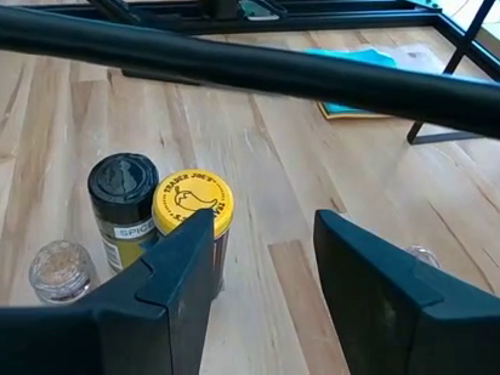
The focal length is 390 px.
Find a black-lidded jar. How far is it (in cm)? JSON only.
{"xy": [123, 179], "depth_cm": 24.6}
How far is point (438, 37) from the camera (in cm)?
64.5
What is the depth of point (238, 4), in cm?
58.5
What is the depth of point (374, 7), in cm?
67.9
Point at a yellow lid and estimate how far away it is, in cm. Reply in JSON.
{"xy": [193, 191], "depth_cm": 24.0}
